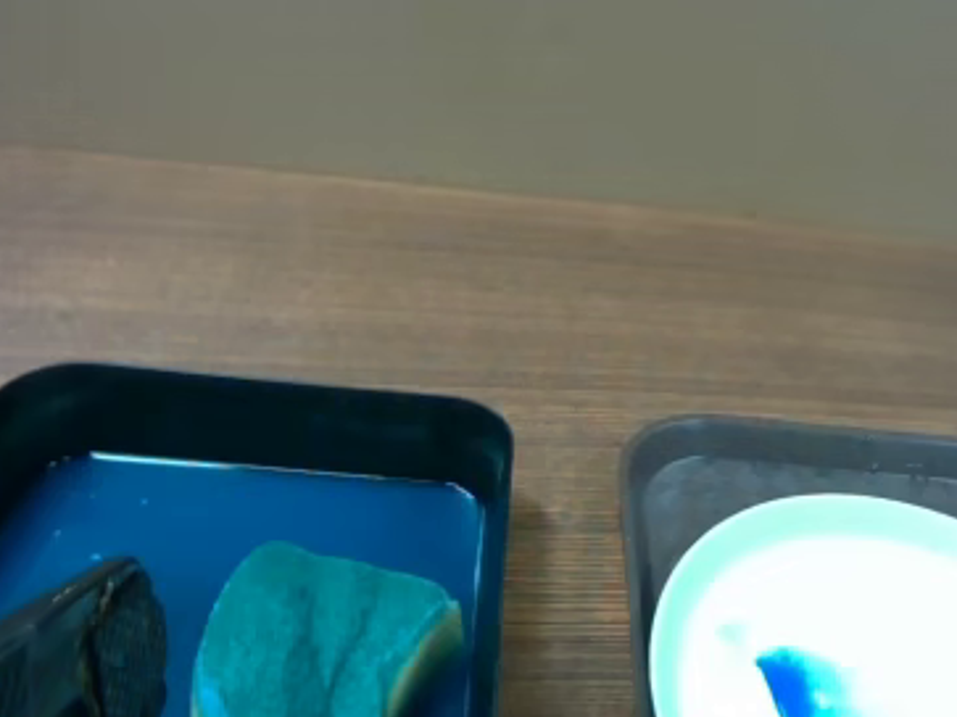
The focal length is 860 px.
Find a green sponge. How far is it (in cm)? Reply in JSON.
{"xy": [325, 644], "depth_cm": 24.5}
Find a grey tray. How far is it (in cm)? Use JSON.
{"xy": [850, 457], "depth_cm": 39.5}
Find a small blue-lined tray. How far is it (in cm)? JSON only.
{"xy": [272, 401], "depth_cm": 32.9}
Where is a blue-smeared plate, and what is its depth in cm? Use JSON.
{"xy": [850, 602], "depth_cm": 32.1}
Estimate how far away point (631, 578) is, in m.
0.318
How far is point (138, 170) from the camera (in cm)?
55.9
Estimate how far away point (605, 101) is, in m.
0.578
